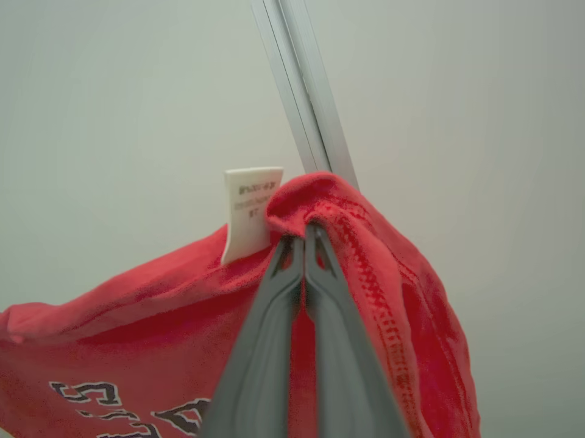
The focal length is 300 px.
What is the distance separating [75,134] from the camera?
0.581m

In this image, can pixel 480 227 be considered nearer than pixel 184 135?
Yes

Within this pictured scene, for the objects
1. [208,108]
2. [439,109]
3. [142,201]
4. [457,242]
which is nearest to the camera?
[439,109]

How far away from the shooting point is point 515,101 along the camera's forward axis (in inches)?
13.62

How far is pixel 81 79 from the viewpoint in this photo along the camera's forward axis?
1.791 ft

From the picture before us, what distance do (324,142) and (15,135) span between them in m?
0.667

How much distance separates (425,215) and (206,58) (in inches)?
16.01

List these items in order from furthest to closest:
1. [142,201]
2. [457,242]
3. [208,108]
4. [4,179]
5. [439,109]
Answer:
1. [4,179]
2. [142,201]
3. [208,108]
4. [457,242]
5. [439,109]

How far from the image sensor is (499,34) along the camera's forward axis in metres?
0.333

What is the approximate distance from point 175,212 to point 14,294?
58.6cm

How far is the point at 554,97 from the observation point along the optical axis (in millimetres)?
332

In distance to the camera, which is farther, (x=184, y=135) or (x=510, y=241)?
(x=184, y=135)

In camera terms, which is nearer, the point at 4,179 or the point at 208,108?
the point at 208,108

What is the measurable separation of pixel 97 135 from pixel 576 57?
73.9cm

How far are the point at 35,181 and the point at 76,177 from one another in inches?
4.91

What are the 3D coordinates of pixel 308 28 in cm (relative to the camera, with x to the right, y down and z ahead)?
(2.1, -26.1, 40.0)

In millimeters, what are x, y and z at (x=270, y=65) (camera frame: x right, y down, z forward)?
(-31, -224, 431)

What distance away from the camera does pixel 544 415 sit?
1.412 ft

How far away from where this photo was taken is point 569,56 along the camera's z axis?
1.036 ft

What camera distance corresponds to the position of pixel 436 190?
402 mm

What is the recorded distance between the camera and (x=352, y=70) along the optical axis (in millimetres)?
398

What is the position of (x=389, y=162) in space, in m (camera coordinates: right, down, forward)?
(0.137, -0.080, 0.413)

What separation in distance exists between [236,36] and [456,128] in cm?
33.8
